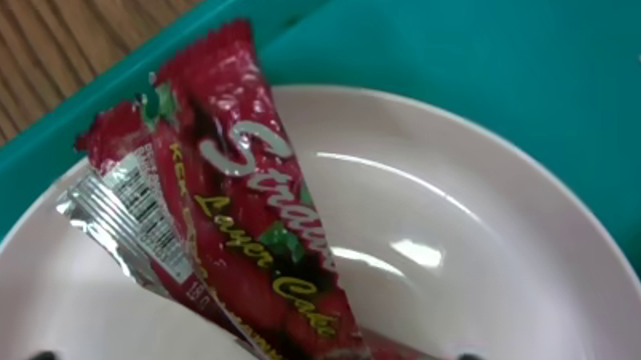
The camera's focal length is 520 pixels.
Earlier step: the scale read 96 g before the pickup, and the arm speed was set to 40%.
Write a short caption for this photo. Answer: Crumpled snack wrapper on a plate
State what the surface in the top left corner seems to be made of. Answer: It seems to be made of wood, or something with a wood-grain finish.
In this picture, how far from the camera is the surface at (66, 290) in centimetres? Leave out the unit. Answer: 13.6
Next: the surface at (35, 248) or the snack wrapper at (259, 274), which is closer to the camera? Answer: snack wrapper at (259, 274)
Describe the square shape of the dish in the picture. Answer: The dish isn't square; it has a round, curved rim.
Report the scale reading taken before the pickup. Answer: 96 g
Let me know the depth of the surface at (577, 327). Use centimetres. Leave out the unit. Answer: 14.2
